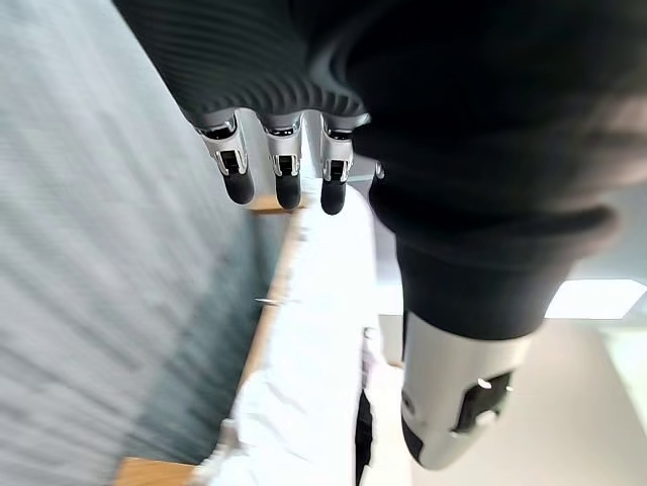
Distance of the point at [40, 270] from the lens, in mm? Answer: 545 millimetres.
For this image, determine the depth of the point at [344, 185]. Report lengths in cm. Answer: 17.9 centimetres from the camera.
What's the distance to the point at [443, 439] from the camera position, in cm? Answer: Its depth is about 8.8 centimetres.
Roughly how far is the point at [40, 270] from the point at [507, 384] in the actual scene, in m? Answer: 0.716 metres
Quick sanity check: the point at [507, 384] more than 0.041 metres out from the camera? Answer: yes
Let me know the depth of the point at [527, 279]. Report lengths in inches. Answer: Looks like 2.4 inches.
